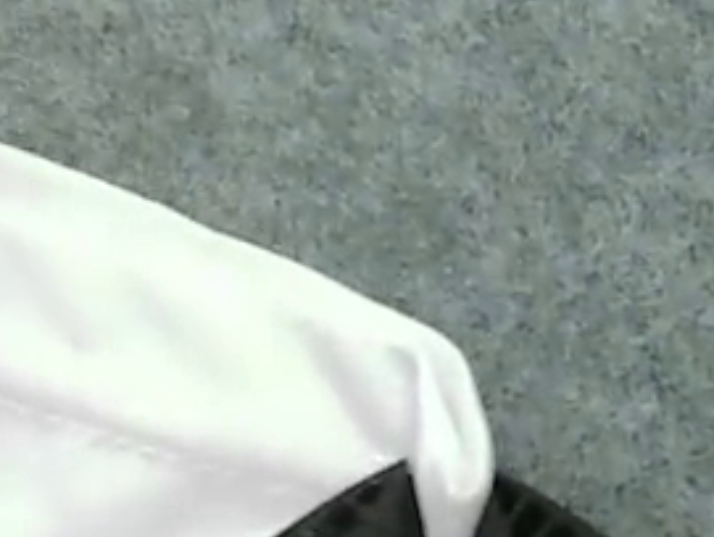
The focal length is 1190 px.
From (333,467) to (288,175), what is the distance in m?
0.054

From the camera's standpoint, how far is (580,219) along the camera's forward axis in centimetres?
19.9

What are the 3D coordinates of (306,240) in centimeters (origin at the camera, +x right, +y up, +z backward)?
(-0.8, 0.4, -18.9)

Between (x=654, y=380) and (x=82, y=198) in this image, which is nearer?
(x=82, y=198)

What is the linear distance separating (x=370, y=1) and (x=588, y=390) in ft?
0.248

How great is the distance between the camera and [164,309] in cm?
16.2

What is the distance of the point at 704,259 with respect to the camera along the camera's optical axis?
0.200 m

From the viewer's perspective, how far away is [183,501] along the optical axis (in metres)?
0.160

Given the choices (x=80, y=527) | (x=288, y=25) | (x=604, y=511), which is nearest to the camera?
(x=80, y=527)

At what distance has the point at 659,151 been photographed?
20.6 centimetres

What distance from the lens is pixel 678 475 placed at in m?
0.185

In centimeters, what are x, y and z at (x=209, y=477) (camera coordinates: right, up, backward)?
(-2.0, -2.8, -16.1)

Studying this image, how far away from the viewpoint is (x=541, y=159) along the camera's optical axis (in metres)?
0.202

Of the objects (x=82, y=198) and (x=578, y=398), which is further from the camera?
(x=578, y=398)

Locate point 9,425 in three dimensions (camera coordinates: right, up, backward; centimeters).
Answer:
(-4.6, -2.1, -16.3)

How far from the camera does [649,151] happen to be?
206 mm

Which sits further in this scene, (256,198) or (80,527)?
(256,198)

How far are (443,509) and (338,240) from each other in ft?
0.222

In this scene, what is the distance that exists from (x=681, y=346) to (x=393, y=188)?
0.177 feet

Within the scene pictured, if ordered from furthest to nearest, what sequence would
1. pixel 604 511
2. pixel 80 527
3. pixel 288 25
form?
1. pixel 288 25
2. pixel 604 511
3. pixel 80 527

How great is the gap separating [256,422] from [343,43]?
0.073 meters

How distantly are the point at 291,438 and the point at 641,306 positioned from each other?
0.223ft

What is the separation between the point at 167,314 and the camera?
0.533 feet
